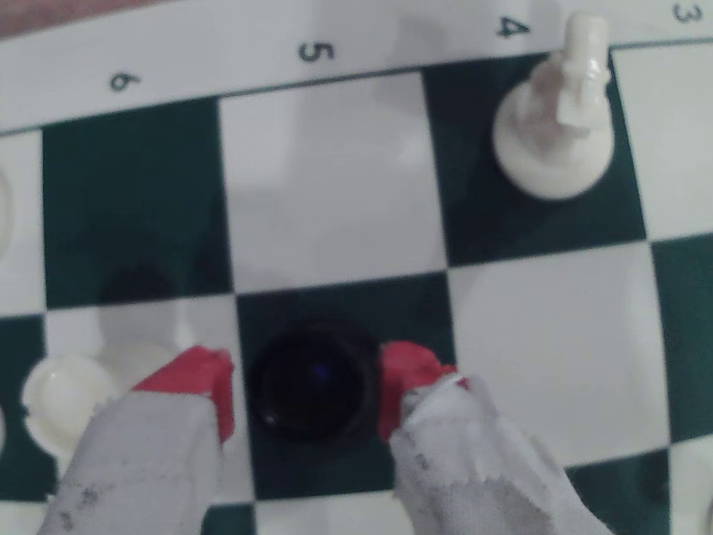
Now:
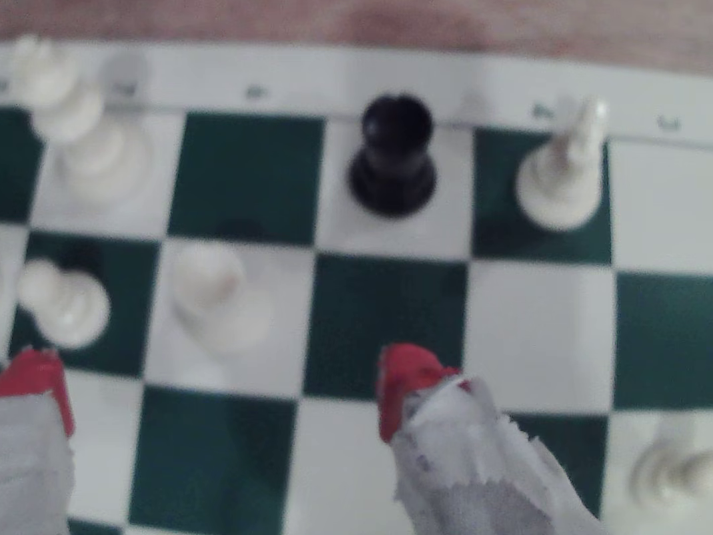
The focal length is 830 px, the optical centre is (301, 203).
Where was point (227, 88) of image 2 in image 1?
[87, 83]
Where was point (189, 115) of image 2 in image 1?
[46, 131]
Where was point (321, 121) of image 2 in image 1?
[213, 102]
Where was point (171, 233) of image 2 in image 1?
[51, 304]
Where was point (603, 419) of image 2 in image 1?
[662, 455]
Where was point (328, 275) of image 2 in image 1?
[257, 328]
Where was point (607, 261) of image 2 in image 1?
[639, 231]
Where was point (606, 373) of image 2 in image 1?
[658, 393]
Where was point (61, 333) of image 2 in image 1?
out of view
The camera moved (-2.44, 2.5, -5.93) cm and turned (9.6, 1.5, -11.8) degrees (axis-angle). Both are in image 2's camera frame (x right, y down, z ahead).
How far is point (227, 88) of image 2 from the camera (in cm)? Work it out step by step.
Match in image 1: (87, 83)
Lens distortion: too large to triangulate
Depth by eye: about 22.0 cm
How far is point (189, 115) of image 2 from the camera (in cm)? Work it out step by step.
Match in image 1: (46, 131)
Lens distortion: too large to triangulate
Depth by eye: about 21.7 cm
